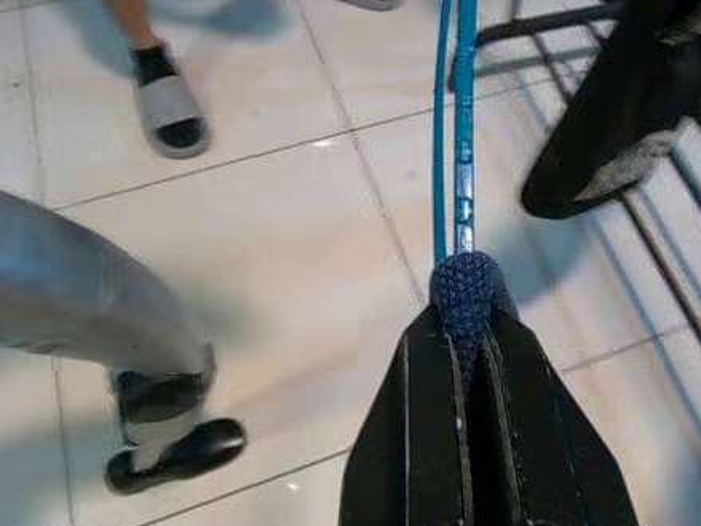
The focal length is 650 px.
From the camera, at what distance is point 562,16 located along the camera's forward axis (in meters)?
0.975

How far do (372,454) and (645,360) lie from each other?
0.944 m

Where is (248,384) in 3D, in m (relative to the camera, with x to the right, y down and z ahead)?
(-0.129, 0.155, 0.850)

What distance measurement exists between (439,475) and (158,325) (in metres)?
0.485

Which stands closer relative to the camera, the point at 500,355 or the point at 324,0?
the point at 500,355

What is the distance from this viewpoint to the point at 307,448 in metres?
0.809

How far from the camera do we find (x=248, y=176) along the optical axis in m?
0.998

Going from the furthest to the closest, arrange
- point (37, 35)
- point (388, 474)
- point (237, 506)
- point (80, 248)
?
point (37, 35) > point (237, 506) > point (80, 248) > point (388, 474)

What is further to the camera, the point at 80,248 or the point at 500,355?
the point at 80,248

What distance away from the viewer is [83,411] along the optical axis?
85.4cm

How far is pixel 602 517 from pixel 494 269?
40 mm

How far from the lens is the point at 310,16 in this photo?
1.175m

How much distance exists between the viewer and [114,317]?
477 millimetres

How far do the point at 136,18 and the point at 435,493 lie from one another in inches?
42.02

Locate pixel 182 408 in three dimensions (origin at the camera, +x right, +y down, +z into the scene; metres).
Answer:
(-0.165, 0.143, 0.663)

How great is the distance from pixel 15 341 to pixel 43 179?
2.026 feet

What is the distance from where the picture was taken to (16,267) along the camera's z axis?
0.411 meters

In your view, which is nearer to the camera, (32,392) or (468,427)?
(468,427)

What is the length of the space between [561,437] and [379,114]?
3.325 ft

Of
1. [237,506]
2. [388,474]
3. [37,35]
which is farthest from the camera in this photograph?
[37,35]

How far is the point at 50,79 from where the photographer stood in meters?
1.101

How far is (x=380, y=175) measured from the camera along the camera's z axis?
0.998m

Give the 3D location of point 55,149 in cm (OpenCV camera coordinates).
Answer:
(-45.3, -17.5, 103.1)
